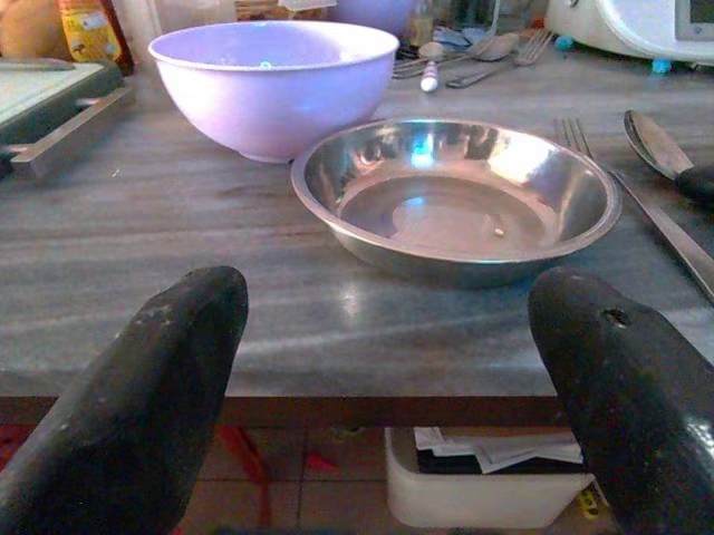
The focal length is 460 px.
Give the depth of the spot at pixel (263, 299) relative to the camera.
=> 18.2 centimetres
the depth at the spot at pixel (378, 190)?
=> 24.3 centimetres
For this photo, is the spot at pixel (386, 399) or the spot at pixel (490, 176) closer to the camera?
=> the spot at pixel (386, 399)
Estimate the real-world distance between the spot at pixel (138, 293) and the spot at pixel (263, 299).
=> 5.2 centimetres
In this picture, how far from the camera is the spot at pixel (263, 54)?
=> 33.6 centimetres
